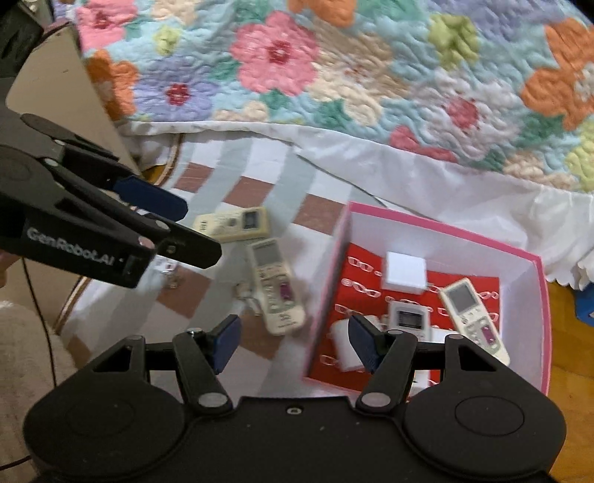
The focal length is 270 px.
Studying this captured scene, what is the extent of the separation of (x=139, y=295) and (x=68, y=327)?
0.167 m

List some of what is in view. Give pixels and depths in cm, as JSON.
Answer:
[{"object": "white block", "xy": [405, 275], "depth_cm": 31.7}]

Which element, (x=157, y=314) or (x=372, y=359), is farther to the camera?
(x=157, y=314)

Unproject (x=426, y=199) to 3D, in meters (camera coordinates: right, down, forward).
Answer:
(0.198, -0.084, 0.365)

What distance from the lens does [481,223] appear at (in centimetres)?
34.8

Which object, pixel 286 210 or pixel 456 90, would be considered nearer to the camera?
pixel 456 90

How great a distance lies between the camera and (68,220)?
69 mm

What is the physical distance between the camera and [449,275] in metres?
0.328

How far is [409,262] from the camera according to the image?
327 mm

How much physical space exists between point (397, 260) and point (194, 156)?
17.11 inches

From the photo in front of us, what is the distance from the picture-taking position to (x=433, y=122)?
0.283 m

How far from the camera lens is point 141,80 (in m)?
0.374

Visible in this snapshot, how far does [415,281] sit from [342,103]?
0.268 m

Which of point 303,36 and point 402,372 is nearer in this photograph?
point 402,372

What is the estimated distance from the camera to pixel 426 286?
0.324 metres

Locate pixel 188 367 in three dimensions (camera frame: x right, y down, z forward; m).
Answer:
(-0.029, 0.031, 0.070)

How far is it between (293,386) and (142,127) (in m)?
0.527

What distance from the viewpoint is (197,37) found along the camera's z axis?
1.087 ft
